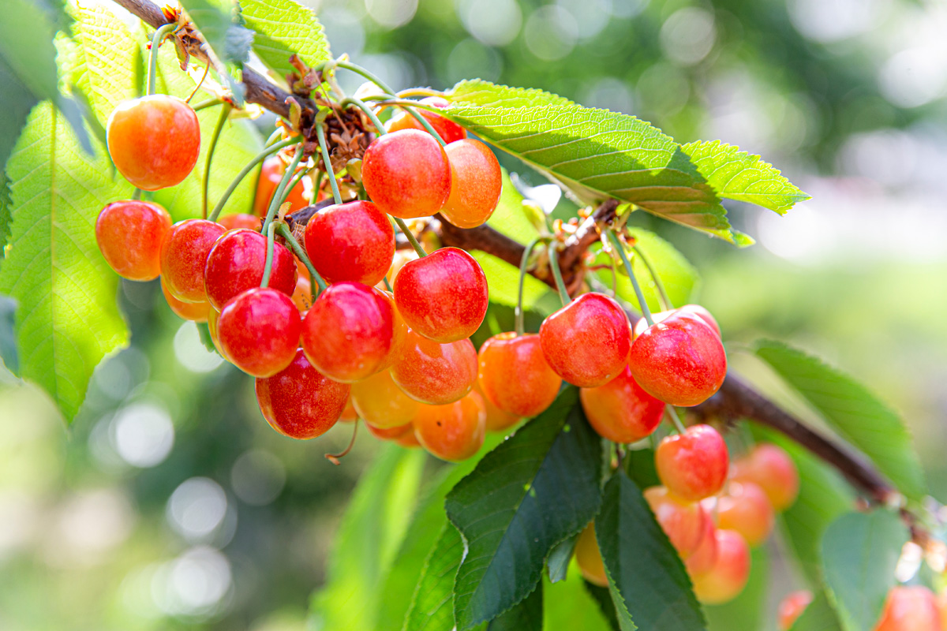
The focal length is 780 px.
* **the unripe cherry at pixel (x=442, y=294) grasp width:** 21 mm
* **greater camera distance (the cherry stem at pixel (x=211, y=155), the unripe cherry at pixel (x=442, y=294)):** The cherry stem
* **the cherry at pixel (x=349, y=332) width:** 20 mm
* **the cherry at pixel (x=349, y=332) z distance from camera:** 158 mm
